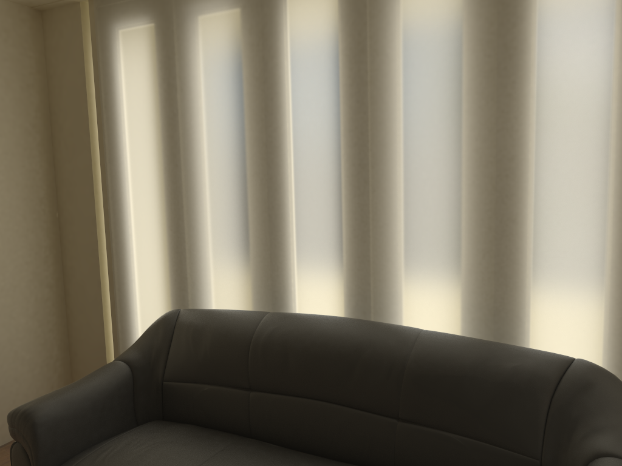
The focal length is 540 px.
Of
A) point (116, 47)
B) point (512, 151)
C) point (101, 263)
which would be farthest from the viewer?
point (101, 263)

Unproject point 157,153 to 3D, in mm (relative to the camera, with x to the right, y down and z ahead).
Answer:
(-855, -445, 3003)

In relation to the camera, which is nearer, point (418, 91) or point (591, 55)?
point (591, 55)

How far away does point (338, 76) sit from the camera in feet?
8.05

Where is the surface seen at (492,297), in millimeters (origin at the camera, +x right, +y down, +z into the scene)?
(759, 270, 2247)

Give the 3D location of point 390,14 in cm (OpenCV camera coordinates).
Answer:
(34, -94, 231)

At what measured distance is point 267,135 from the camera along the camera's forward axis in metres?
2.66

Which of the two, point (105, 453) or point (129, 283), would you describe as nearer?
point (105, 453)

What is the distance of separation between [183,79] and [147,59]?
0.91 ft

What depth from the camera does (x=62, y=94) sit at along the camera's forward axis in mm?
3331

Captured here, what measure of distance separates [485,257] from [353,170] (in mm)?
697

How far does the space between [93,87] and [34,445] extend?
2.08 meters

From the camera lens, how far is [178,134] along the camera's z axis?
2.92m

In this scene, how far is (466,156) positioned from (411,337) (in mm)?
775

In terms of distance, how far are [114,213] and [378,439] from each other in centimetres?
205

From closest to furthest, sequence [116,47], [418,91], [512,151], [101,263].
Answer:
1. [512,151]
2. [418,91]
3. [116,47]
4. [101,263]

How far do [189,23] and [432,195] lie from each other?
1.56 metres

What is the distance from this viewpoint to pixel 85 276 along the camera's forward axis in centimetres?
343

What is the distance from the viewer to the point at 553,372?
6.27ft

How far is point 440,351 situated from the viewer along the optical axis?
6.74ft

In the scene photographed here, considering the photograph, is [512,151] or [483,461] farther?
[512,151]

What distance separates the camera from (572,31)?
2000mm

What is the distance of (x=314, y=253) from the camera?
8.58 ft
